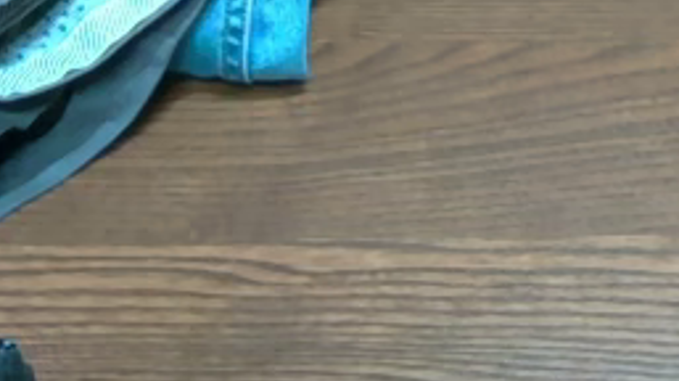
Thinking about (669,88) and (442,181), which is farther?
(669,88)

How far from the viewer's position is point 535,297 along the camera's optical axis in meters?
0.294

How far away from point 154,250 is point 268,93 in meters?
0.092

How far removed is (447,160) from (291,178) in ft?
0.202

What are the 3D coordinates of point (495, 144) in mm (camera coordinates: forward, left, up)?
(348, -64, 19)

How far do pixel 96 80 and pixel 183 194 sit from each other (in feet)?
0.188

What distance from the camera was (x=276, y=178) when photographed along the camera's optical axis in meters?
0.342

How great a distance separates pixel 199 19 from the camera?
358 millimetres

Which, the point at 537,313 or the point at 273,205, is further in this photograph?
the point at 273,205

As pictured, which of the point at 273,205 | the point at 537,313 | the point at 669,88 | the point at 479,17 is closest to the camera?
the point at 537,313

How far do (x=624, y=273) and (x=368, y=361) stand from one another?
94 mm

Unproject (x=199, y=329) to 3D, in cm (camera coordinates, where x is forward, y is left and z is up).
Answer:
(29.6, 4.5, -4.5)

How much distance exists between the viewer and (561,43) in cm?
39.1

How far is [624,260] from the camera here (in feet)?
0.988

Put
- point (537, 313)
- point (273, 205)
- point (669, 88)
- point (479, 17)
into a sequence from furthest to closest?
point (479, 17)
point (669, 88)
point (273, 205)
point (537, 313)

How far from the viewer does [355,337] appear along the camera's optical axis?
28.9 centimetres

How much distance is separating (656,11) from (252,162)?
21.3 centimetres

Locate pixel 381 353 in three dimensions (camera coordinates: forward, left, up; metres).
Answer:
(0.284, -0.014, -0.051)

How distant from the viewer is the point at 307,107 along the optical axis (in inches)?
14.63

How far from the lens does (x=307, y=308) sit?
0.979ft

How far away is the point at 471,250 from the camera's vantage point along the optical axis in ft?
1.017

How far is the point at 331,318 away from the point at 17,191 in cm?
13.4
